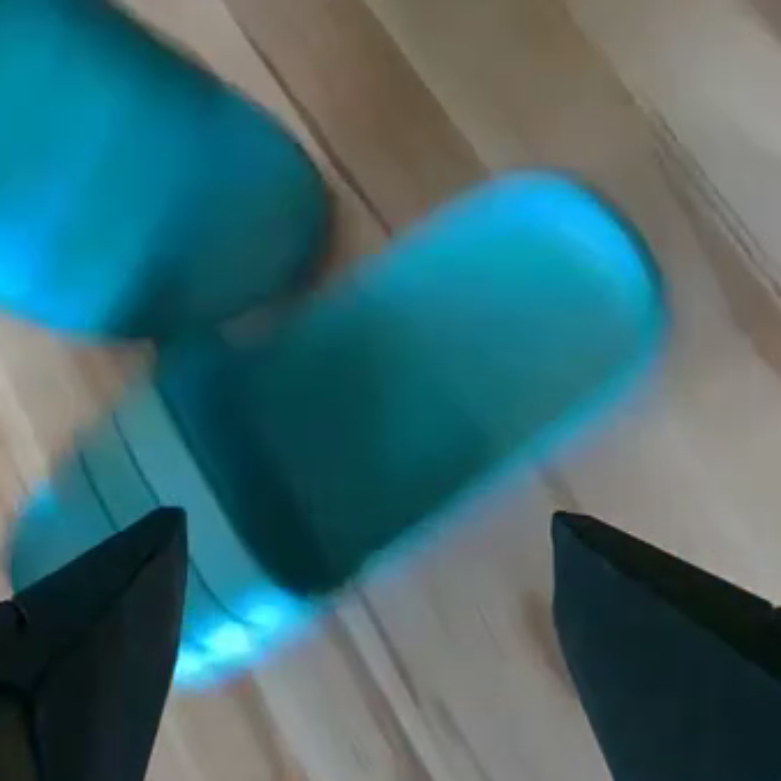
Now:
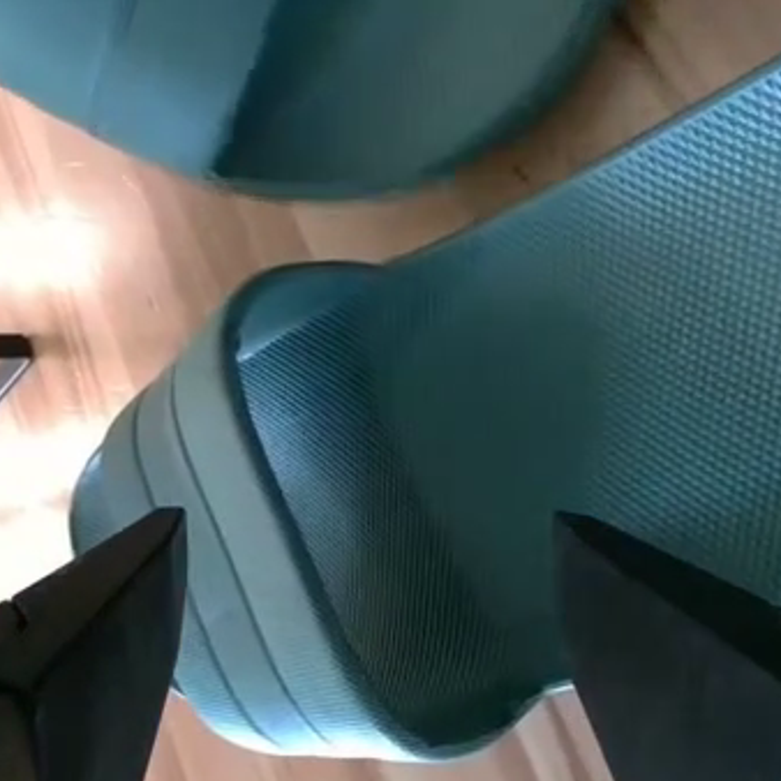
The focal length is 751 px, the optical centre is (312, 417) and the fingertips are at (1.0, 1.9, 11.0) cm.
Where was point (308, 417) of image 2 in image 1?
[214, 436]
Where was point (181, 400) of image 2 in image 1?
[130, 434]
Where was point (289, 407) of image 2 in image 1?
[204, 431]
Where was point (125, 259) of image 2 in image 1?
[40, 362]
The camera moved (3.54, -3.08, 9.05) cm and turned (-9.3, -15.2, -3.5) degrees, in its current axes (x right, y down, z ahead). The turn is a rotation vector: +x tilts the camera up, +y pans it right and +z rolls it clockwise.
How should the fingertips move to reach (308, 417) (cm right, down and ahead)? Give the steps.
Match in image 1: (214, 436)
Lens distortion: small
With the camera's turn undone = (214, 436) rotated by (9.3, 15.2, 3.5) degrees = (418, 313)
Disparity in x = 418 - 308 = 110 px
Pixels from centre = 418 - 312 = 106 px
Depth = (focal length × move right - pixels from centre × move ahead) / disparity = (751 × 3.54 - 106 × 9.05) / 110 = (2658.54 - 959.3) / 110 = 1699.24 / 110 = 15.4 cm
Right of the camera = (x - centre x) × depth / focal length = (308 - 312) × 15.4 / 751 = -0.1 cm
Down from the camera = (y - centre y) × depth / focal length = (417 - 417) × 15.4 / 751 = 0.0 cm
Offset = (right, down, depth) - fingertips = (-0.1, 0.0, 15.4) - (1.0, 1.9, 11.0) = (-1.1, -1.9, 4.4) cm
Would closing now pinch that exact spot? no
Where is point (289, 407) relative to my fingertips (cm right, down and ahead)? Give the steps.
Match in image 1: (204, 431)
Lens distortion: small
With the camera's turn undone = (204, 431) rotated by (9.3, 15.2, 3.5) degrees = (408, 307)
Disparity in x = 408 - 289 = 119 px
Pixels from centre = 408 - 312 = 96 px
Depth = (focal length × move right - pixels from centre × move ahead) / disparity = (751 × 3.54 - 96 × 9.05) / 119 = (2658.54 - 868.8) / 119 = 1789.74 / 119 = 15.0 cm
Right of the camera = (x - centre x) × depth / focal length = (289 - 312) × 15.0 / 751 = -0.5 cm
Down from the camera = (y - centre y) × depth / focal length = (407 - 417) × 15.0 / 751 = -0.2 cm
Offset = (right, down, depth) - fingertips = (-0.5, -0.2, 15.0) - (1.0, 1.9, 11.0) = (-1.5, -2.1, 4.0) cm
Would closing now pinch that exact spot? no
